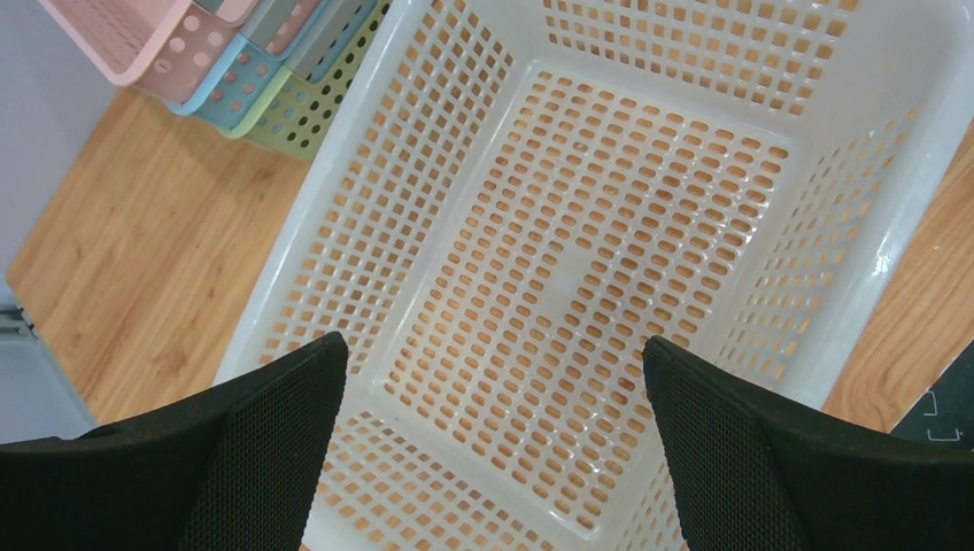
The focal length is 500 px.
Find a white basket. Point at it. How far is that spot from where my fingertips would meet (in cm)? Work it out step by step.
Where the fingertips would meet: pixel (493, 342), depth ~ 14.9 cm
White basket: pixel (613, 171), depth ~ 32.5 cm
Ahead = object depth - fingertip depth = 32.5 - 14.9 = 17.6 cm
Right of the fingertips ~ 7.8 cm
Down from the fingertips ~ -9.0 cm
Total distance = sqrt(ahead**2 + right**2 + down**2) = sqrt(17.6**2 + 7.8**2 + (-9.0)**2) = 21.3 cm
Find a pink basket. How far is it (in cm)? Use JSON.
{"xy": [153, 43], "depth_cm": 26.5}
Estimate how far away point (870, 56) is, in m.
0.21
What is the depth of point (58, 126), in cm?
50.2
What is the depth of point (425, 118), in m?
0.31
